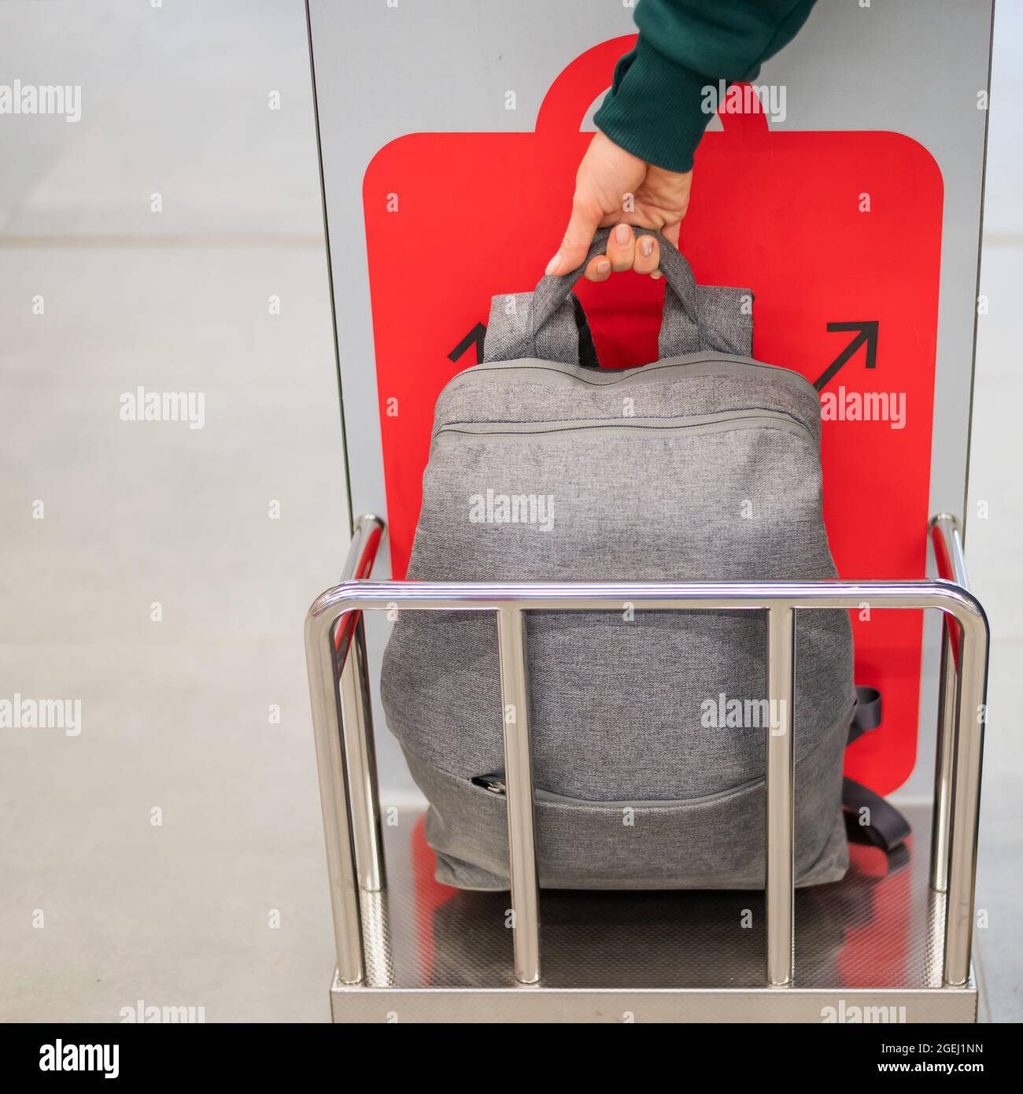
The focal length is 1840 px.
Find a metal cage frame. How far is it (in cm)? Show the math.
Pixel: (507, 606)
Edge pixels: (316, 737), (984, 726)
Apparent span = sqrt((984 - 316)^2 + (737 - 726)^2) = 668 px
Real span: about 41.4 cm
Depth = focal length * real span / apparent span = 1840 * 41.4 / 668 = 114.0 cm
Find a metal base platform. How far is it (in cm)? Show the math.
Pixel: (655, 948)
Edge pixels: (335, 978), (974, 982)
Apparent span = sqrt((974 - 335)^2 + (982 - 978)^2) = 639 px
Real span: about 43.3 cm
Depth = focal length * real span / apparent span = 1840 * 43.3 / 639 = 124.7 cm
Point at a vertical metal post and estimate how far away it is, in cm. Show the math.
Pixel: (781, 798)
Edge pixels: (781, 604), (781, 984)
Apparent span = 984 - 604 = 380 px
Real span: about 23.5 cm
Depth = focal length * real span / apparent span = 1840 * 23.5 / 380 = 113.8 cm
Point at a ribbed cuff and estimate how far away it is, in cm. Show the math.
Pixel: (655, 109)
Edge pixels: (631, 53), (681, 170)
Apparent span = sqrt((681 - 631)^2 + (170 - 53)^2) = 127 px
Real span: about 8.3 cm
Depth = focal length * real span / apparent span = 1840 * 8.3 / 127 = 120.3 cm
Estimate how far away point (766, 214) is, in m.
1.286
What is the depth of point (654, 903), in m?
1.297
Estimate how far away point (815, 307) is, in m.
1.305
